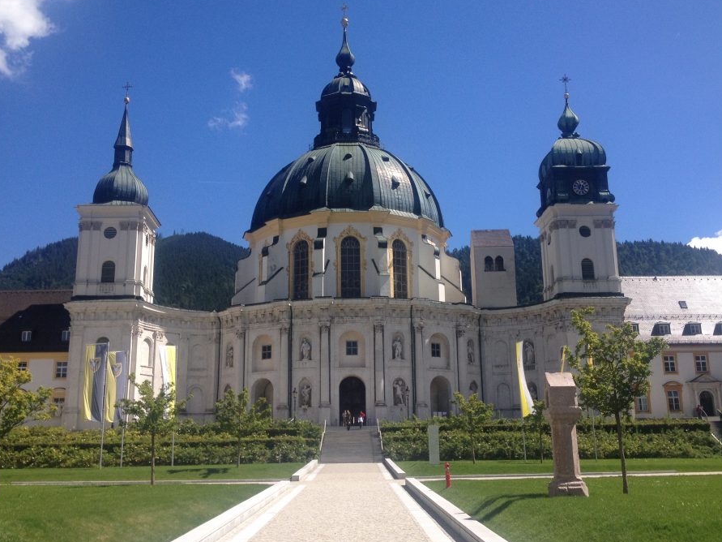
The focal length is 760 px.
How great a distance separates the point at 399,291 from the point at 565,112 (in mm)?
24548

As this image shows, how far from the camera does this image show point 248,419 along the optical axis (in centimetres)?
4271

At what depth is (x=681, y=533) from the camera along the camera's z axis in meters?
13.6

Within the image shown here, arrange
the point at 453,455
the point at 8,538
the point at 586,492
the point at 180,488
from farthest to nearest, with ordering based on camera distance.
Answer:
the point at 453,455 > the point at 180,488 > the point at 586,492 > the point at 8,538

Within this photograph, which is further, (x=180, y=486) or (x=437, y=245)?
(x=437, y=245)

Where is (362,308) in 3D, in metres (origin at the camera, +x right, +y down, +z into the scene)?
(0.14, 3.18, 64.14)

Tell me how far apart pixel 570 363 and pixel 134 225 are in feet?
166

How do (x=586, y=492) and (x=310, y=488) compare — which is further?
(x=310, y=488)

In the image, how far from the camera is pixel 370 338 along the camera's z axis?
6390cm

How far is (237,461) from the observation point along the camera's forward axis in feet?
142

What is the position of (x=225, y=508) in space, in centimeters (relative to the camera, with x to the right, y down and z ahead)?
(-403, 706, 2266)

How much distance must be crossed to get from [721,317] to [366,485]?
180 feet

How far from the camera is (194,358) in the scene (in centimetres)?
7008

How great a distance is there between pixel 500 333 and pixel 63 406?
38986 millimetres

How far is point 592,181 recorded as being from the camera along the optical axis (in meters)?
69.7

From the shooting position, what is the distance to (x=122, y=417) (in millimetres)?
56680

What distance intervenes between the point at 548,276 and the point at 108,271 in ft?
132

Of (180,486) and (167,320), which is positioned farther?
(167,320)

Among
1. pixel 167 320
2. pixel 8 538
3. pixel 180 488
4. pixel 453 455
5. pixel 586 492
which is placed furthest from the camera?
pixel 167 320

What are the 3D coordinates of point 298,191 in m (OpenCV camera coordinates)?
(-5.89, -7.46, 71.59)

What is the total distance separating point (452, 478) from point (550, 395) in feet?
38.6

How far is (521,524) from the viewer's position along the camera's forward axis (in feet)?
55.6

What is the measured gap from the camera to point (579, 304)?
6489 centimetres
